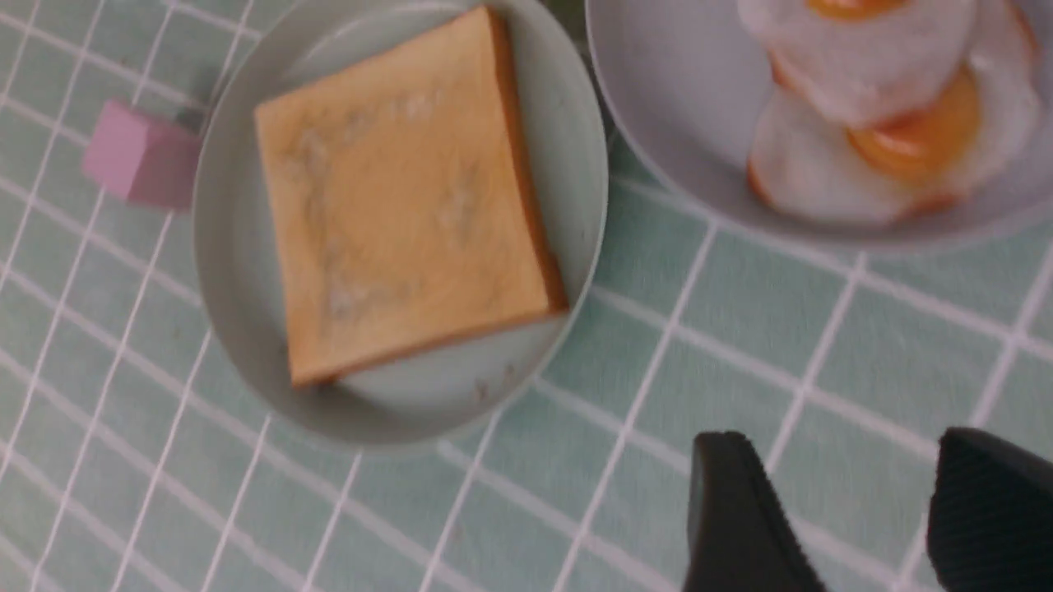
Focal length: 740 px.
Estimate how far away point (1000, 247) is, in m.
0.231
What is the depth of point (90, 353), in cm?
37.4
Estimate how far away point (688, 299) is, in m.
0.265
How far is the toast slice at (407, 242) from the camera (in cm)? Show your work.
Actual size ≈ 12.1 cm
Endpoints: (367, 59), (431, 347)
Apparent size = √((431 - 367)² + (347 - 59)²) = 295 px
Depth = focal length · actual size / apparent size = 740 · 12.1 / 295 = 30.4 cm
